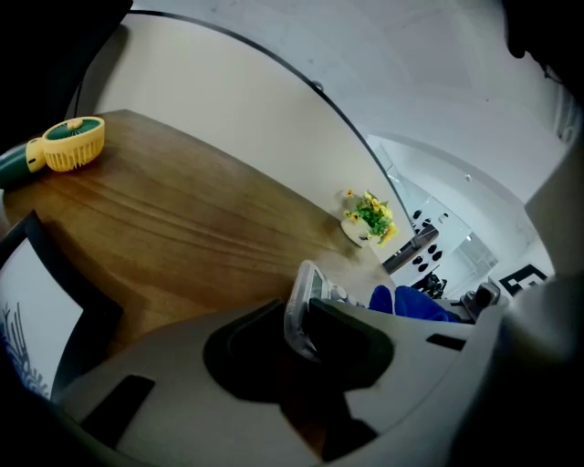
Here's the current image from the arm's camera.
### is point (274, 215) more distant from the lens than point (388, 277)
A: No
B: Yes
A: No

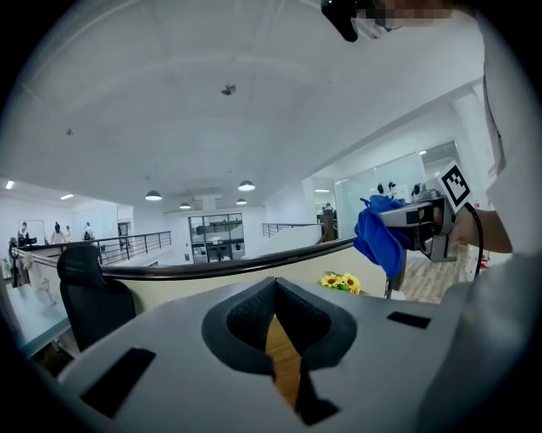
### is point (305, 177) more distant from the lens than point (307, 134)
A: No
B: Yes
B: Yes

